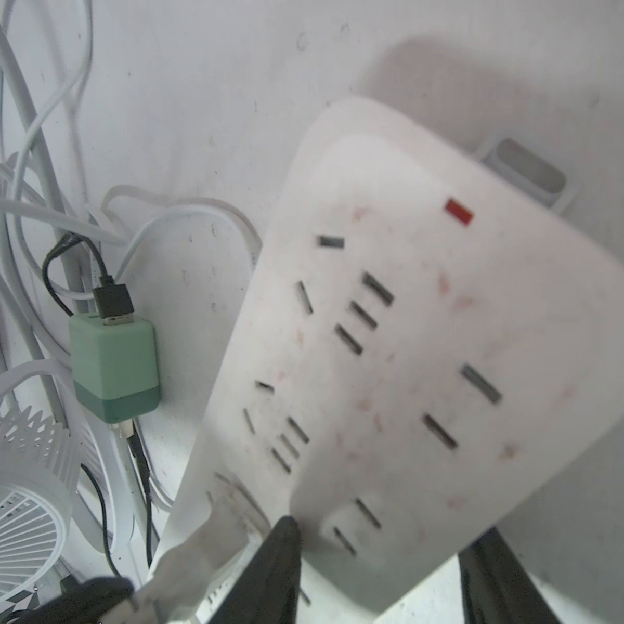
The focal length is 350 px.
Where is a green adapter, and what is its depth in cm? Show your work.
Position in the image: (116, 371)
Opposite edges: (111, 322), (119, 421)
Span in the image = √((119 − 111)² + (421 − 322)²) = 99 px
Actual span ≈ 4.5 cm
Distance from the camera = focal length × actual span ÷ span in the image = 350 × 4.5 ÷ 99 = 15.9 cm
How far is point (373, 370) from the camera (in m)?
0.079
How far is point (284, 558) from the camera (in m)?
0.087
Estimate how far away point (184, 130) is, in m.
0.130
